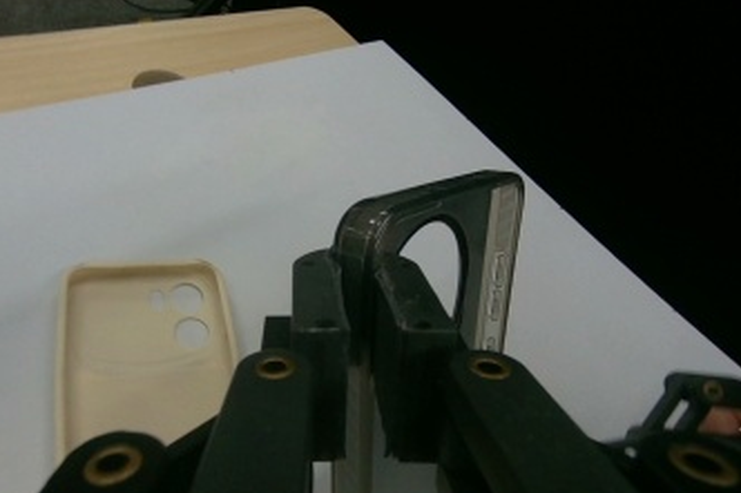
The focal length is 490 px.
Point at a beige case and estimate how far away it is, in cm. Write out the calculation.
Pixel: (146, 349)
Edge pixels: (57, 363), (238, 354)
Size in pixels = √((238 - 57)² + (363 - 354)²) = 181 px
True size ≈ 8.3 cm
Depth = focal length · true size / size in pixels = 490 · 8.3 / 181 = 22.5 cm
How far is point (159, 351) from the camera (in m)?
0.241
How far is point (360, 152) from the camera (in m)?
0.387
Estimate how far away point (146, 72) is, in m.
0.387
